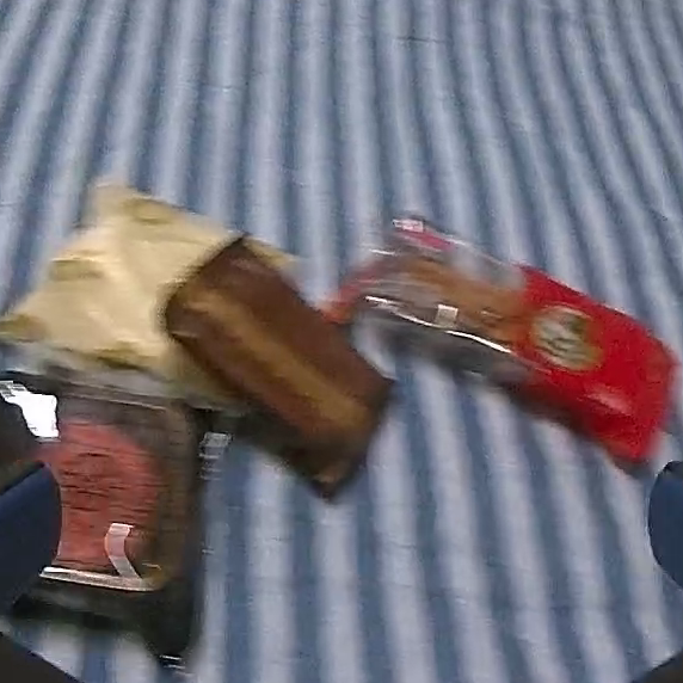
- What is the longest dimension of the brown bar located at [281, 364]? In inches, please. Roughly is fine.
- approximately 3 inches
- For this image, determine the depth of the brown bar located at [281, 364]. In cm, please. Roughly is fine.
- approximately 29 centimeters
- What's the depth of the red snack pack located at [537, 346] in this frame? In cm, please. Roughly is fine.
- approximately 33 centimeters
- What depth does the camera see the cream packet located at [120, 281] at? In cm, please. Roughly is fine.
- approximately 30 centimeters
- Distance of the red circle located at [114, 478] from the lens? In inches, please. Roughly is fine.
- approximately 10 inches
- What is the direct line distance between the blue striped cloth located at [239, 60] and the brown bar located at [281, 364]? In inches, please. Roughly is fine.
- approximately 8 inches
